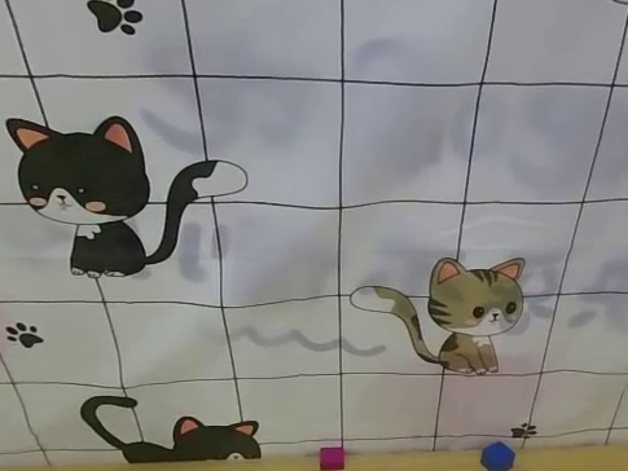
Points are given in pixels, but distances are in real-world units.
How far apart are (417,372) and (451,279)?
142mm

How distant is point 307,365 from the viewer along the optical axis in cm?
68.3

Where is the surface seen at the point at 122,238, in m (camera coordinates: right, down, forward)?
(-0.173, 0.007, 0.609)

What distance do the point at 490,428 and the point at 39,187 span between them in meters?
0.564

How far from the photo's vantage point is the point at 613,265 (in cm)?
62.1

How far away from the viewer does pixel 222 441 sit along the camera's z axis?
742 mm

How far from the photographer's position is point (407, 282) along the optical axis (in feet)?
2.071

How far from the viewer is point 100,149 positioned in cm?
56.6

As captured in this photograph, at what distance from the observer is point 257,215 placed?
1.971ft

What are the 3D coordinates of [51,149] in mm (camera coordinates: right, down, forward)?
(-210, -73, 563)

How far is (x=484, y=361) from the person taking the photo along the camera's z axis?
672 millimetres

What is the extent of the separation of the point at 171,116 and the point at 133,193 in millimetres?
83

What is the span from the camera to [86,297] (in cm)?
63.8

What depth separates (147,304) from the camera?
648mm

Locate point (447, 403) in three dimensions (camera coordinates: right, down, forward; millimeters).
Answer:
(160, 224, 706)
